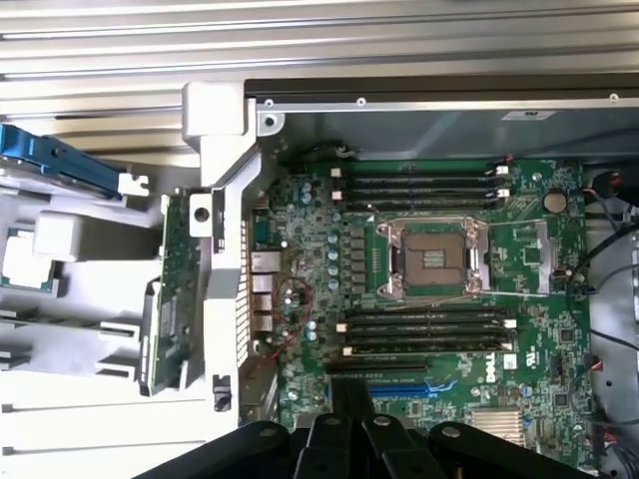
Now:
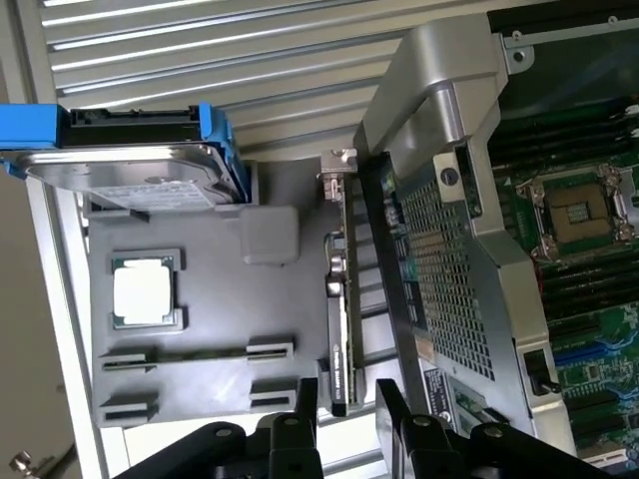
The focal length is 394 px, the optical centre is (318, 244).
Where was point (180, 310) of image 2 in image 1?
[58, 281]
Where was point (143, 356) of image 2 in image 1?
[15, 314]
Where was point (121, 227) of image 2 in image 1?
[24, 201]
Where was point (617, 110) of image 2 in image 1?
[491, 167]
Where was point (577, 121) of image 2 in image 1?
[452, 171]
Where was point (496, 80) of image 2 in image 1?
[244, 139]
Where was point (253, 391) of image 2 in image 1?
[101, 361]
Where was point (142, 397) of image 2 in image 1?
[12, 347]
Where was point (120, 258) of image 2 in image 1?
[16, 228]
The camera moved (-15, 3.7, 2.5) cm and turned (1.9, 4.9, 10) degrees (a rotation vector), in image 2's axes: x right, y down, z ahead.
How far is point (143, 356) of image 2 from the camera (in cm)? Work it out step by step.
Match in image 1: (15, 314)
Lens distortion: small
With the camera's turn undone = (15, 314) rotated by (-1.9, -4.9, -10) degrees = (-26, 392)
Disparity in x = -26 - 143 = -169 px
Pixels from centre = -26 - 318 = -344 px
Depth = (focal length * move right - pixels from centre * move ahead) / disparity = (394 * (-15) - (-344) * 2.5) / (-169) = (-5910 - (-860)) / (-169) = -5050 / (-169) = 29.9 cm
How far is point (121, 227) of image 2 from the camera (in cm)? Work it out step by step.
Match in image 1: (24, 201)
Lens distortion: small
With the camera's turn undone = (24, 201) rotated by (-1.9, -4.9, -10) degrees = (-34, 270)
Disparity in x = -34 - 121 = -155 px
Pixels from centre = -34 - 318 = -352 px
Depth = (focal length * move right - pixels from centre * move ahead) / disparity = (394 * (-15) - (-352) * 2.5) / (-155) = (-5910 - (-880)) / (-155) = -5030 / (-155) = 32.5 cm
